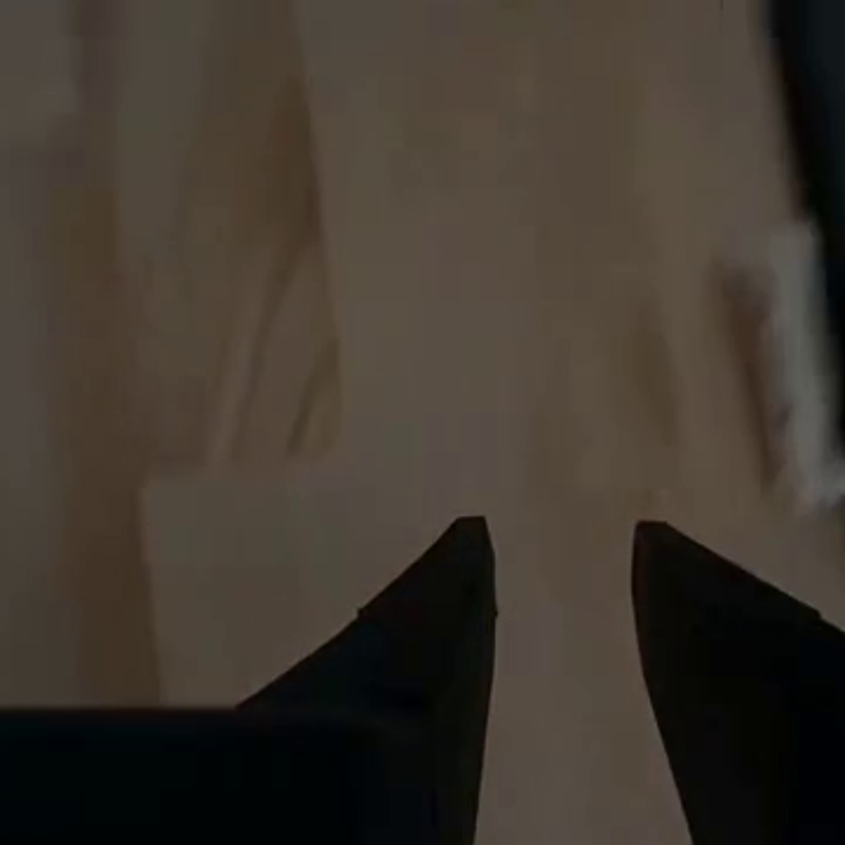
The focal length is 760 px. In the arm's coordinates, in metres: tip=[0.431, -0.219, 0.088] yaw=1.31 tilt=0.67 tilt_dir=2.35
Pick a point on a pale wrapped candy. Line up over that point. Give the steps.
Pale wrapped candy: pixel (796, 388)
Where the gripper would land: (423, 578)
Offset right in the image ≈ 0.102 m
Offset up in the image ≈ 0.052 m
Image right, in the arm's axes = (cos(yaw), sin(yaw)) = (cos(1.31), sin(1.31)) = (0.258, 0.966)
Image up, in the arm's axes = (-sin(yaw), cos(yaw)) = (-0.966, 0.258)
Move = offset right × image right + offset up × image up = 0.102 × (0.258, 0.966) + 0.052 × (-0.966, 0.258) = (-0.024, 0.112) m
Goal = tip + move = (0.431, -0.219) + (-0.024, 0.112) = (0.407, -0.107) m
Distance to move = √((-0.024)² + 0.112²) = 0.115 m
Lined up before the move (within 0.02 m)? 0.115 ≥ 0.02, so no
